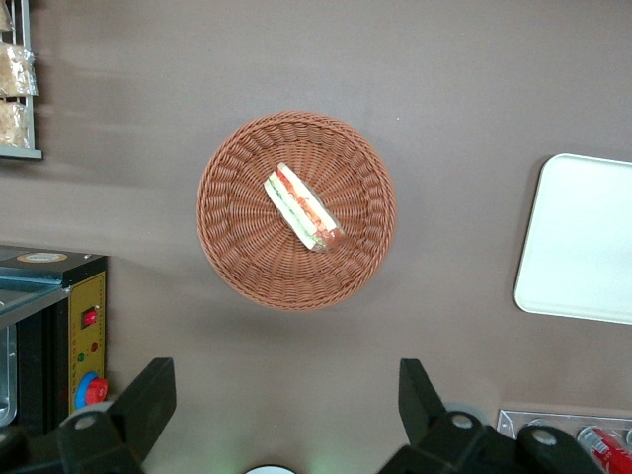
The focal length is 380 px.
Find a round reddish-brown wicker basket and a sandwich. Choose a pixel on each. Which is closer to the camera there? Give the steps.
Round reddish-brown wicker basket: pixel (238, 257), depth ≈ 60.2 cm
Sandwich: pixel (303, 207), depth ≈ 51.4 cm
Compare the depths: 51.4 < 60.2
Closer: sandwich
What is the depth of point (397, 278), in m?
0.638
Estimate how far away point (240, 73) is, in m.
0.579
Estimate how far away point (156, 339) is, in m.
0.646
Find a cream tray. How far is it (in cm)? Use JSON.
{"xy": [583, 242], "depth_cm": 63.0}
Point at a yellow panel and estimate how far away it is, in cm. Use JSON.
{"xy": [87, 341], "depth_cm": 57.2}
